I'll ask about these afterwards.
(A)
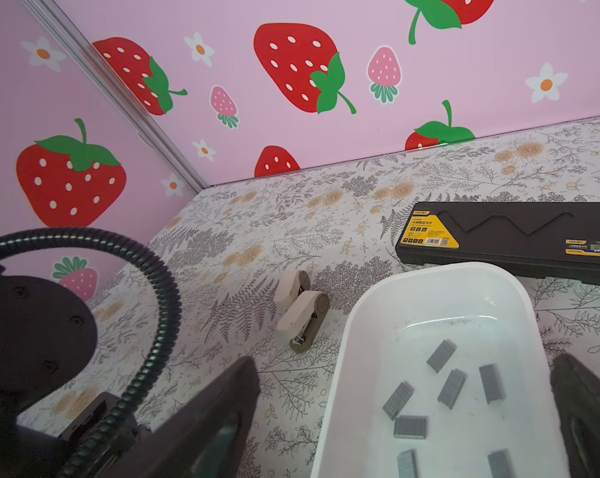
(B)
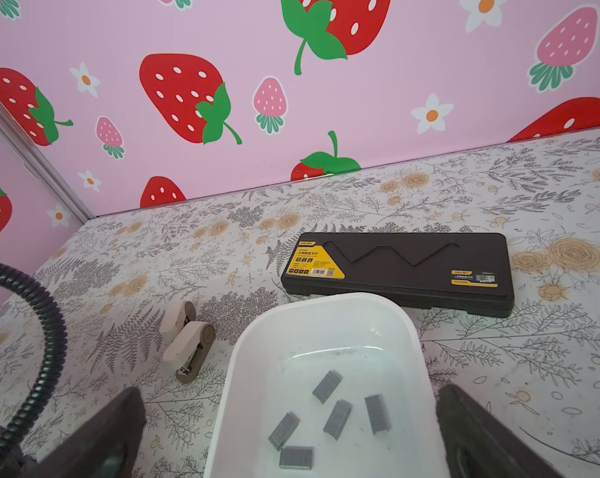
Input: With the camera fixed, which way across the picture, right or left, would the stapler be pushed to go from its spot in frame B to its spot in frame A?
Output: Right.
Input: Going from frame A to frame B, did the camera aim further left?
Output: No.
